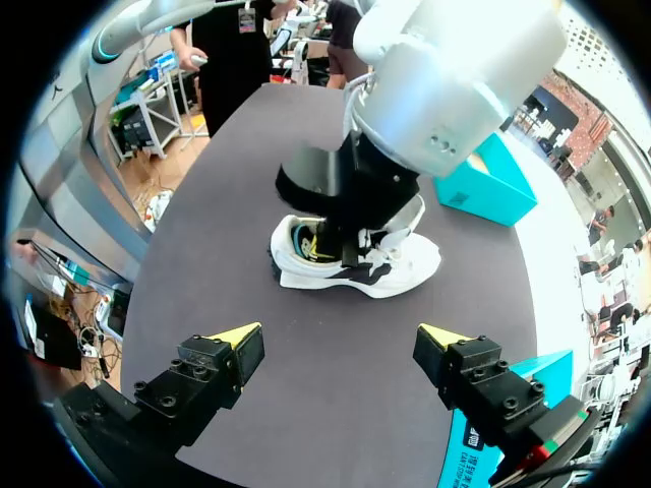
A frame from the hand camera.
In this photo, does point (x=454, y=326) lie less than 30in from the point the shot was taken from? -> Yes
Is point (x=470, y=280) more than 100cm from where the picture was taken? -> No
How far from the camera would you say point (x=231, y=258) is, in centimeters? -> 34.3
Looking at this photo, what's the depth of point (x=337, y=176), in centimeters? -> 17.4
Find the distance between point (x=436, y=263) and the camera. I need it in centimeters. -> 34.9
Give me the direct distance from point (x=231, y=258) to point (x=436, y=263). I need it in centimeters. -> 36.1
